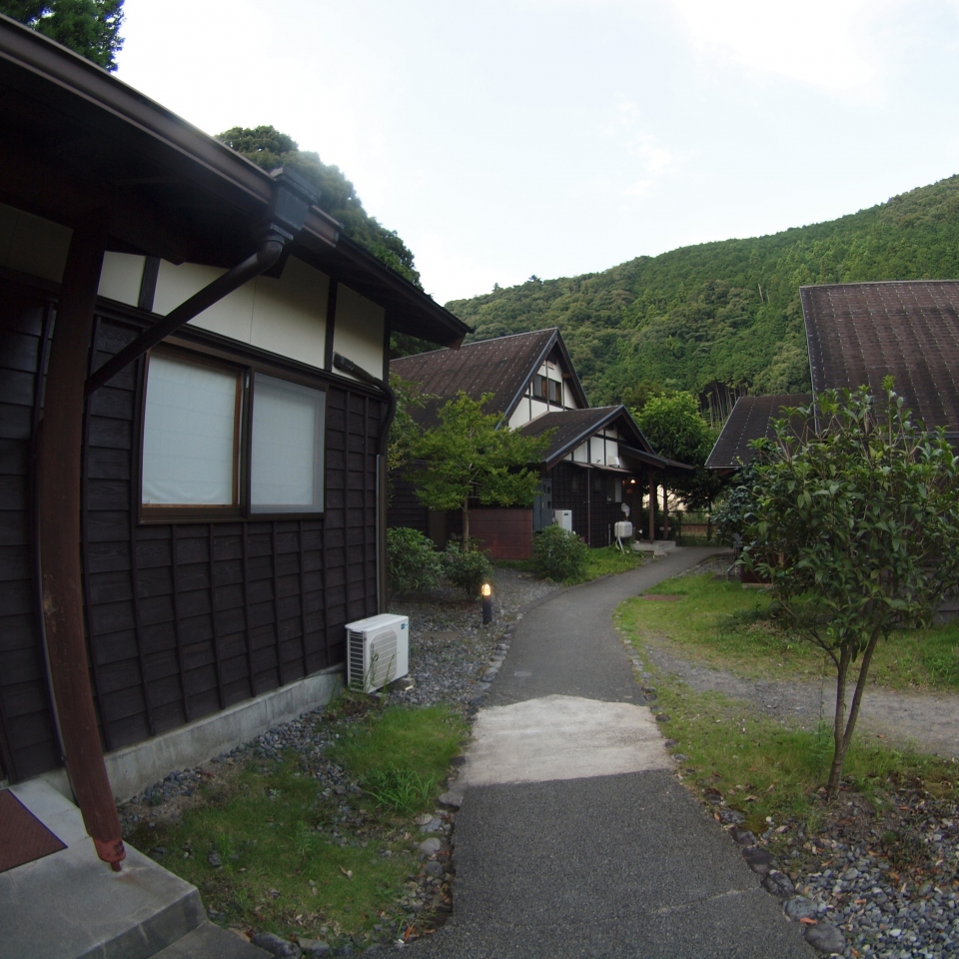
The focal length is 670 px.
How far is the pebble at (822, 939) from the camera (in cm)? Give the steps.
Edge pixels: (805, 938), (844, 938)
True span ≈ 16.2 cm
Span in pixels = 844 − 805 = 39 px
Distance = focal length × true span / span in pixels = 670 × 16.2 / 39 = 278.3 cm
